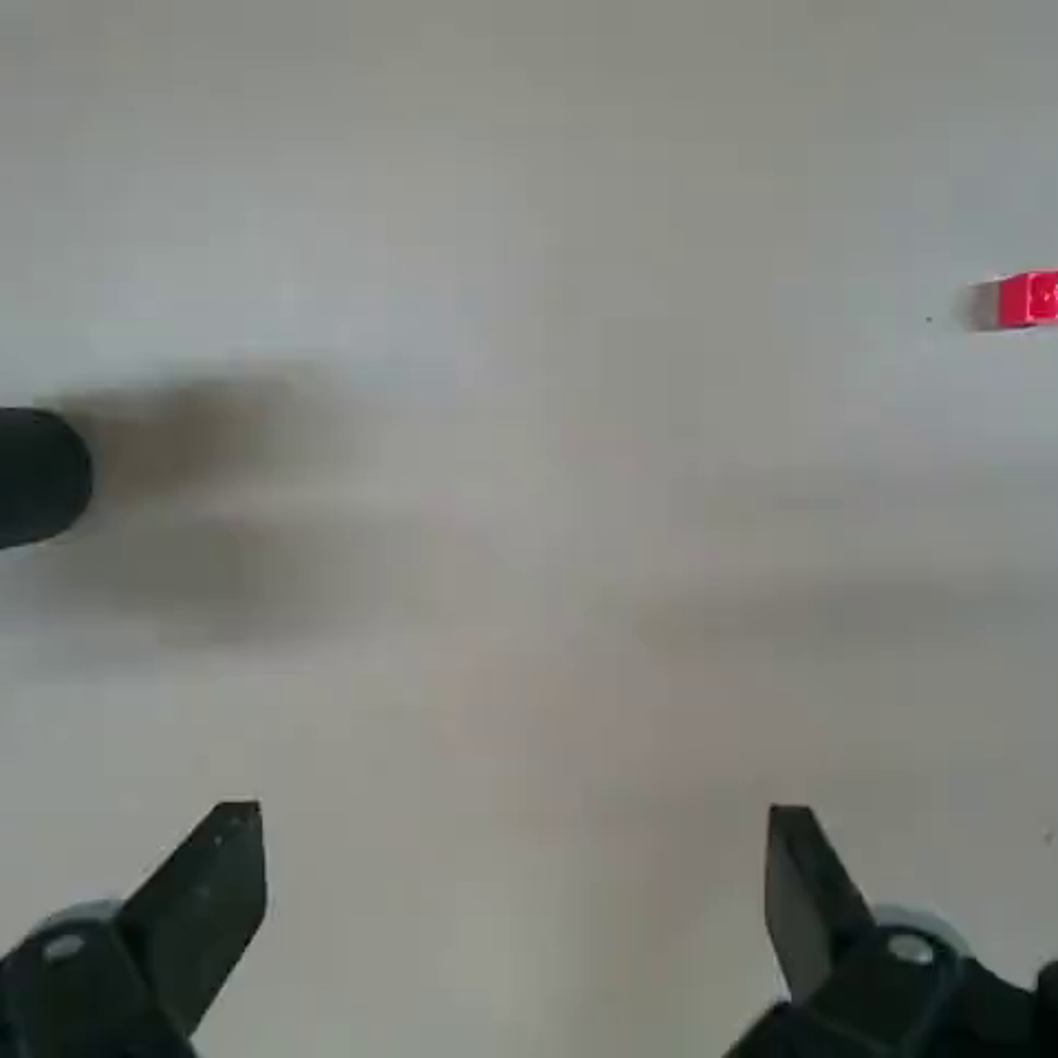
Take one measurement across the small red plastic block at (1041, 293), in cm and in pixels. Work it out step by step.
Actual size: about 3.4 cm
Opposite edges: (1039, 271), (1044, 323)
Size in pixels = sqrt((1044 - 1039)^2 + (323 - 271)^2) = 52 px
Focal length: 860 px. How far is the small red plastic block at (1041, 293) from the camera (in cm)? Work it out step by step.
Depth = focal length * actual size / size in pixels = 860 * 3.4 / 52 = 56.2 cm
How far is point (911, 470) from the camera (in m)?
0.607
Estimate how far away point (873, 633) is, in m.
0.624
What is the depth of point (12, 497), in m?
0.515
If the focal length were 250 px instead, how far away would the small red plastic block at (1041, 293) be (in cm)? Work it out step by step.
Depth = focal length * actual size / size in pixels = 250 * 3.4 / 52 = 16.3 cm
